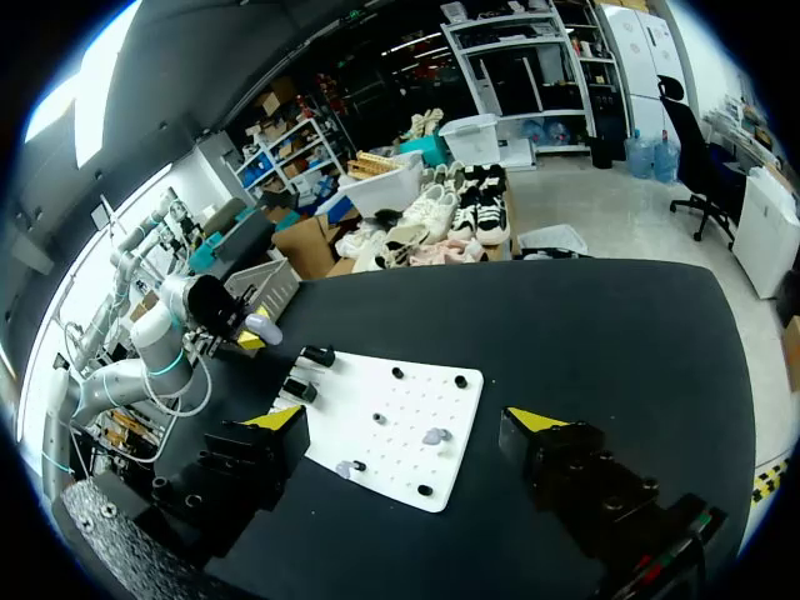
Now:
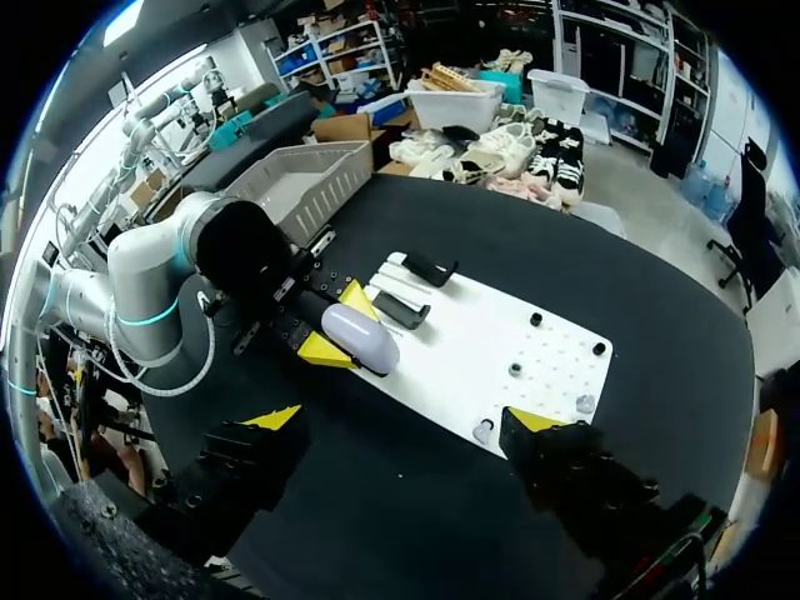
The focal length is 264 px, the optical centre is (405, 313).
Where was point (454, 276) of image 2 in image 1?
[338, 355]
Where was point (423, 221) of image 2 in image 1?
[328, 316]
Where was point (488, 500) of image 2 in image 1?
[375, 532]
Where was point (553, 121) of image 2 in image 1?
[469, 169]
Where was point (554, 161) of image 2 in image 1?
[472, 209]
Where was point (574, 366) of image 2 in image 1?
[437, 405]
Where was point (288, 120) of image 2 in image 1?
[249, 238]
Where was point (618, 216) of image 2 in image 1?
[572, 229]
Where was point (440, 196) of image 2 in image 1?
[348, 289]
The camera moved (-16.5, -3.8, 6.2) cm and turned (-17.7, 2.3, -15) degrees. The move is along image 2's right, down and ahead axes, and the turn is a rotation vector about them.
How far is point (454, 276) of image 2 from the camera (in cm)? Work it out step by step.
In image 1: (338, 355)
Lens distortion: small
Corrected for the turn = (338, 355) rotated by (17.7, -2.3, 15) degrees = (328, 253)
Parallax in x = 328 − 454 = -126 px
Pixels from centre = 328 − 405 = -77 px
Depth = (focal length × move right − pixels from centre × move ahead) / parallax = (264 × (-16.5) − (-77) × 6.2) / (-126) = (-4356 − (-477.4)) / (-126) = -3878.6 / (-126) = 30.8 cm
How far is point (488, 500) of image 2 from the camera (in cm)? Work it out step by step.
In image 1: (375, 532)
Lens distortion: too large to triangulate
Estimated depth ≈ 19.2 cm
